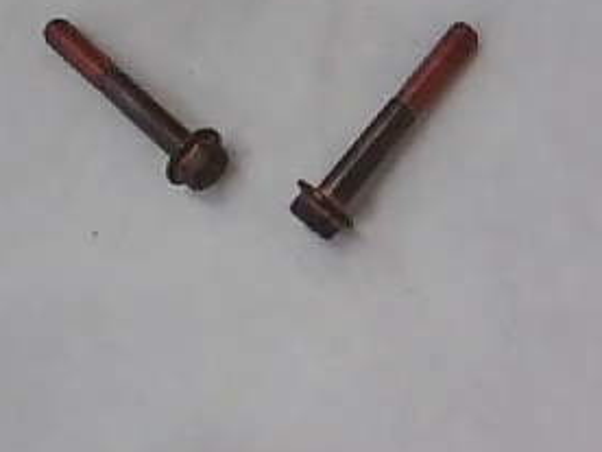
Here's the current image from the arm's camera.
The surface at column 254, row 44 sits 0.334 m from the camera.
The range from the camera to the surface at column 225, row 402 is 0.322 m.
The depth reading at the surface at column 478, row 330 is 0.306 m.
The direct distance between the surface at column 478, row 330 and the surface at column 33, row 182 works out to 0.148 m.
